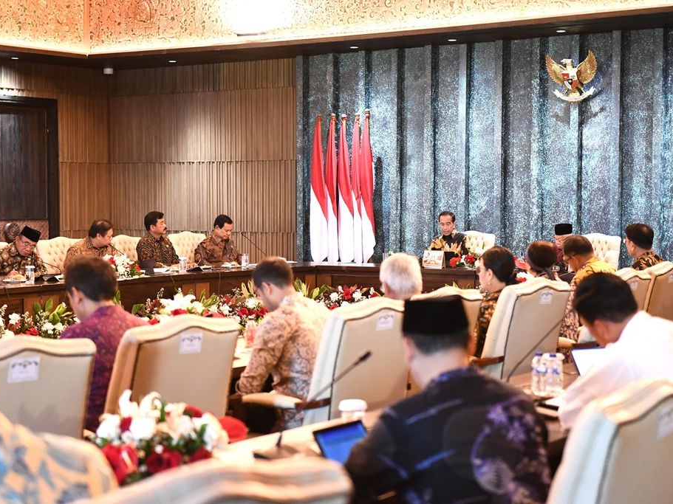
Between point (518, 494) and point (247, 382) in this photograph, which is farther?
point (247, 382)

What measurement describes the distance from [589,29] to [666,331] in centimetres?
796

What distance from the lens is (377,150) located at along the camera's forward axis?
12.0 metres

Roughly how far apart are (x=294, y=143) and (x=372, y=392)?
8.57 m

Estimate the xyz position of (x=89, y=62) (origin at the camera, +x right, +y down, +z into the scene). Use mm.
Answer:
(-3226, -2475, 12758)

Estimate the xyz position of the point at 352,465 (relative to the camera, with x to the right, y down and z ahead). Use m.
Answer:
(0.04, 0.48, 2.18)

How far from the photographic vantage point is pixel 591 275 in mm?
3511

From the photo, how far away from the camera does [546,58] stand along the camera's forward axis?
10975mm

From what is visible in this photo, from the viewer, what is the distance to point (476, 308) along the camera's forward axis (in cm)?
533

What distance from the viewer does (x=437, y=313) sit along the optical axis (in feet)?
7.73

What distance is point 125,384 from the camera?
12.2 ft

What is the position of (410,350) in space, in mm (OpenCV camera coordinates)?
(182, 242, 2403)

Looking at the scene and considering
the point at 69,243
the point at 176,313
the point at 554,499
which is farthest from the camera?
the point at 69,243

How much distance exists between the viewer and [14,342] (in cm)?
323

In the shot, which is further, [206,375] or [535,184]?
[535,184]

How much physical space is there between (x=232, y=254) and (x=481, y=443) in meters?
9.05

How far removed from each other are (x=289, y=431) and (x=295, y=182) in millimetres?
9575

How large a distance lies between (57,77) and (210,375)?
9.99 meters

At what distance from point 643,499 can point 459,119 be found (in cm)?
945

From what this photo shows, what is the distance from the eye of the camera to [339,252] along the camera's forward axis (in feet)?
39.8

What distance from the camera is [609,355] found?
3.25 meters

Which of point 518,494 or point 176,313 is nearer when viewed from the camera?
point 518,494

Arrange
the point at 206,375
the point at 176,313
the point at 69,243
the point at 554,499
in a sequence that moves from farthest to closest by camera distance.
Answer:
the point at 69,243, the point at 176,313, the point at 206,375, the point at 554,499
